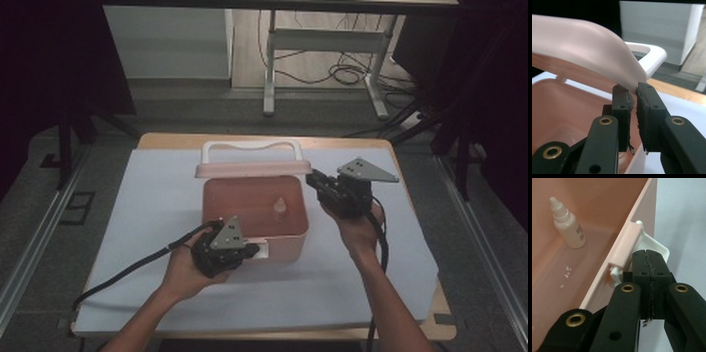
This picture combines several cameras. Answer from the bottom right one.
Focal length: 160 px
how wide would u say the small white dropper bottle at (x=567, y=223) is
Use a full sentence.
To fit around the small white dropper bottle at (x=567, y=223), the fingers should spread 0.031 meters.

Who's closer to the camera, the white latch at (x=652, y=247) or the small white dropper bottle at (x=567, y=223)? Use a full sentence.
When the white latch at (x=652, y=247) and the small white dropper bottle at (x=567, y=223) are compared by distance to the camera, the closer is the white latch.

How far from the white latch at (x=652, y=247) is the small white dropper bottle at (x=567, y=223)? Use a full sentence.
A straight line from the small white dropper bottle at (x=567, y=223) to the white latch at (x=652, y=247) would be 0.144 meters long.

